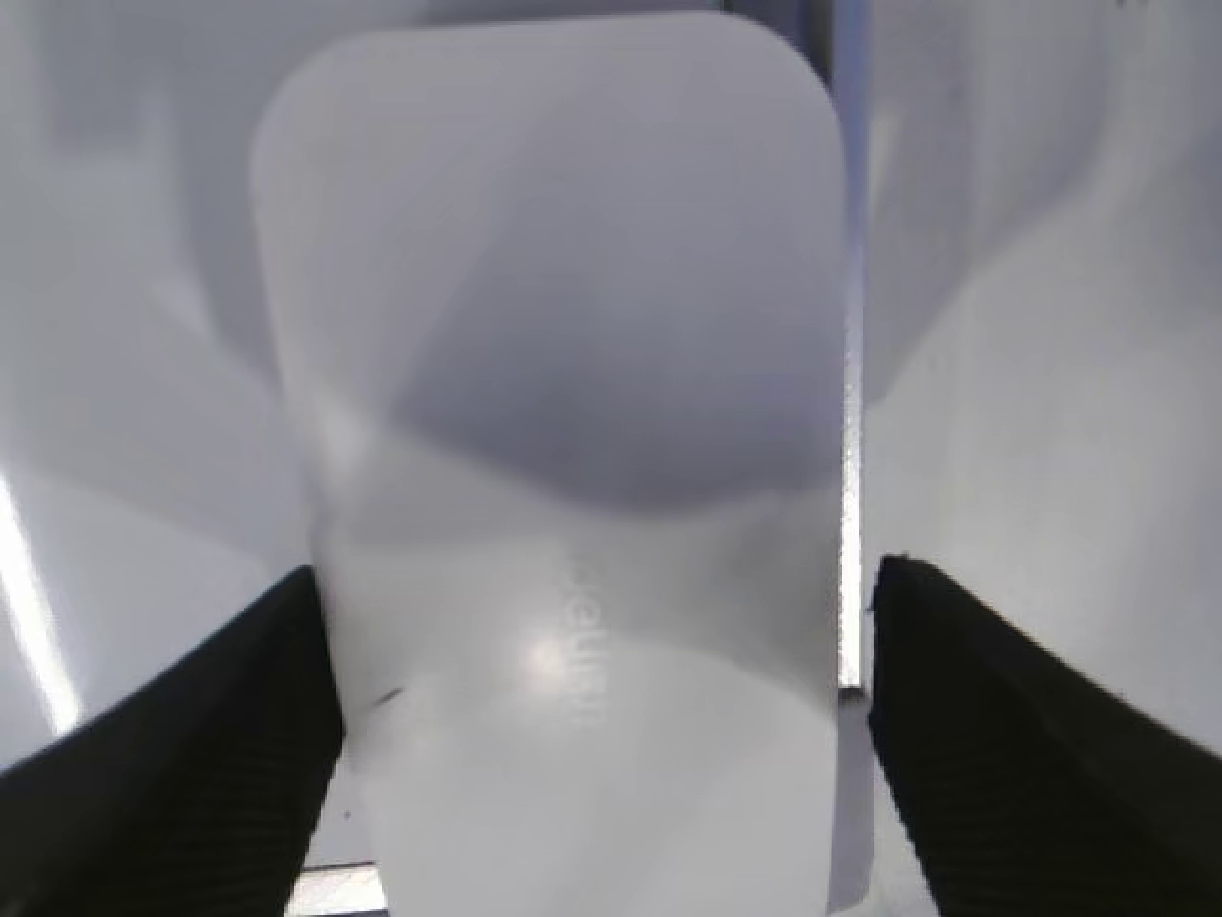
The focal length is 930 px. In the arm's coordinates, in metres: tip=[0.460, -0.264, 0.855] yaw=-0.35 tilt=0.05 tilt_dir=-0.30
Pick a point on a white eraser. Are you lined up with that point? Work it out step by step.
White eraser: at (556, 383)
Spot straight below the gripper: (606, 620)
Error right in the picture ≈ -0.006 m
Error up in the picture ≈ 0.035 m
Picture right, in the arm's axes = (cos(yaw), sin(yaw)) = (cos(-0.35), sin(-0.35)) = (0.939, -0.343)
Picture up, in the arm's axes = (-sin(yaw), cos(yaw)) = (0.343, 0.939)
Move = error right · picture right + error up · picture up = -0.006 · (0.939, -0.343) + 0.035 · (0.343, 0.939) = (0.006, 0.035) m
Goal = tip + move = (0.460, -0.264) + (0.006, 0.035) = (0.466, -0.229) m
Length of the move = √(0.006² + 0.035²) = 0.036 m
Lined up (within 0.02 m)? 0.036 ≥ 0.02, so no
